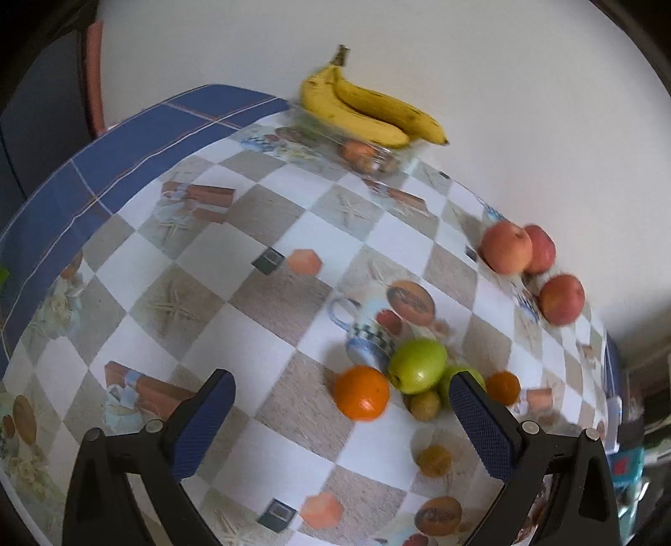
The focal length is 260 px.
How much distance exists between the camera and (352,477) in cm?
15.3

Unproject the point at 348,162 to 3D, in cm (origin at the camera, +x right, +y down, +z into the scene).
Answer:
(1.2, -17.9, 31.4)

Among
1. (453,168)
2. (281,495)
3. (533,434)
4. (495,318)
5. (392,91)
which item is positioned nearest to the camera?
(533,434)

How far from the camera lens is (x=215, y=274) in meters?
0.198

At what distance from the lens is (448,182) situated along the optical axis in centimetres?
37.2

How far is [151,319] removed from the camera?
164 millimetres

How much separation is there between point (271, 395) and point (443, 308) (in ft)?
0.579

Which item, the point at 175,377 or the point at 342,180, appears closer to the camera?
the point at 175,377

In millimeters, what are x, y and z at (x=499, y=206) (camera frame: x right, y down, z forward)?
(281, -157, 371)

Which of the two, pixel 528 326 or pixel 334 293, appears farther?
pixel 528 326

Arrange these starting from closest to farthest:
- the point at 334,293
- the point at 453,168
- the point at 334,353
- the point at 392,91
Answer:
the point at 334,353, the point at 334,293, the point at 392,91, the point at 453,168

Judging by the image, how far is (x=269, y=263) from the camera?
21.5cm

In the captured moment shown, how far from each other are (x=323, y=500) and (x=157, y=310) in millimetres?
192

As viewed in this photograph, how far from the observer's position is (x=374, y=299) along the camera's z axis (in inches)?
8.92

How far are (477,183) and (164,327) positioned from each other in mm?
473

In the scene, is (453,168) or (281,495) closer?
(281,495)

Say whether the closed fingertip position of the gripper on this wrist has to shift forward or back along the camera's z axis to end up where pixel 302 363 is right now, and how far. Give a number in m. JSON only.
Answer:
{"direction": "forward", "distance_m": 0.055}

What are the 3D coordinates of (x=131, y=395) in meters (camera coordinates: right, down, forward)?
(-0.154, 0.074, 0.133)

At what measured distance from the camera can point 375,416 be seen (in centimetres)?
15.8

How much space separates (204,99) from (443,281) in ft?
1.761

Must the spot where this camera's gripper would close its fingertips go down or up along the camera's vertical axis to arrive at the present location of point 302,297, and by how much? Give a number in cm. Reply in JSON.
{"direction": "up", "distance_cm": 3.3}

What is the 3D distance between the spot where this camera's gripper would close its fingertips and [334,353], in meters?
0.066

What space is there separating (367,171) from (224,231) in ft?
0.657

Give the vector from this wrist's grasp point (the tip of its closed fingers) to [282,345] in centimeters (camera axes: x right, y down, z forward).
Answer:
(-4.2, 0.3, 5.7)

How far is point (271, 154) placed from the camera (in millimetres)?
289

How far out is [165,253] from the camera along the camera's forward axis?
191 millimetres

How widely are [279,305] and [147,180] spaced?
23.4 centimetres
